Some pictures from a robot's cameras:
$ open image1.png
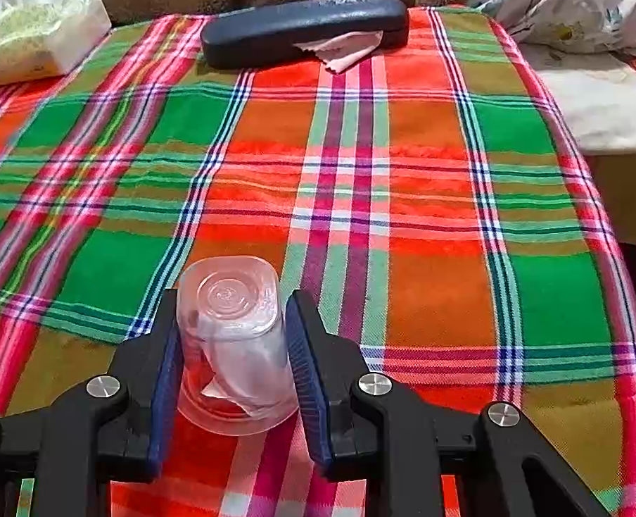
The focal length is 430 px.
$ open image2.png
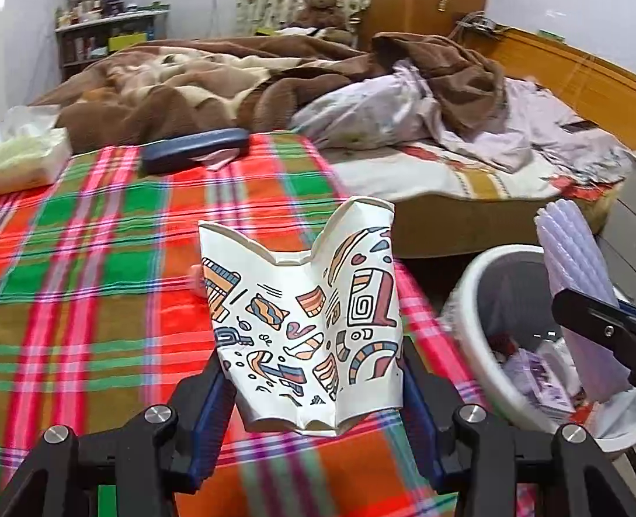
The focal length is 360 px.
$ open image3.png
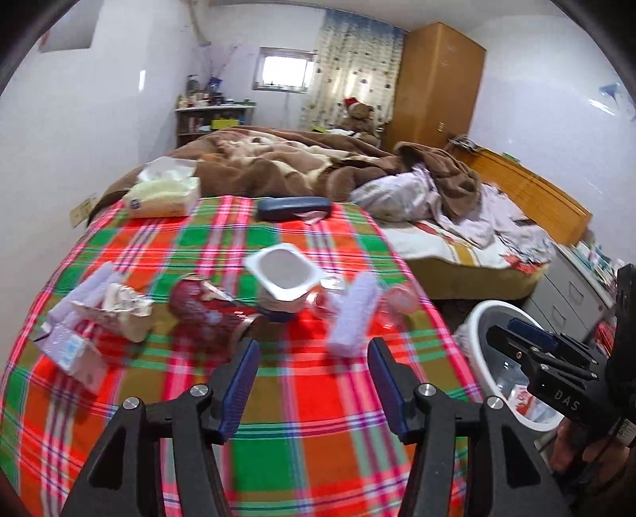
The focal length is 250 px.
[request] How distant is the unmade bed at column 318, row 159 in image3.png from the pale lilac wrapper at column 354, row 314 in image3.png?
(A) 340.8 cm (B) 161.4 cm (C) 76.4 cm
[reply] (C)
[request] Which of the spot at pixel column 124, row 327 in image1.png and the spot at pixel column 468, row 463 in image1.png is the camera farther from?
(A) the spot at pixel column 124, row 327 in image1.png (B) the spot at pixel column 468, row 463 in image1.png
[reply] (A)
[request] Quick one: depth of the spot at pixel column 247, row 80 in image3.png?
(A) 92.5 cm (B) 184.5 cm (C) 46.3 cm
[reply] (B)
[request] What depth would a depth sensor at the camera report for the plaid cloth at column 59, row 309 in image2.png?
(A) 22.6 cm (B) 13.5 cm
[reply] (A)
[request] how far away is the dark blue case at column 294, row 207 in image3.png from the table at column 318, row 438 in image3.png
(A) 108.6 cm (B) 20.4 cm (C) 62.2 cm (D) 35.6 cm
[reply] (D)
